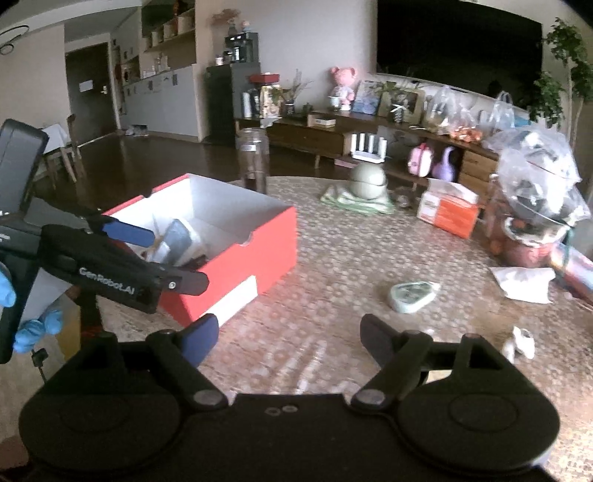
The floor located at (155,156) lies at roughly 2.79 metres from the camera.
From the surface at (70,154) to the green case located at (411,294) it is 4.00 metres.
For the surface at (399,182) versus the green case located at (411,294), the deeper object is the surface at (399,182).
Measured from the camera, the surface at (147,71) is 3.16 metres away.
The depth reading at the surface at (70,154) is 2.58 metres.
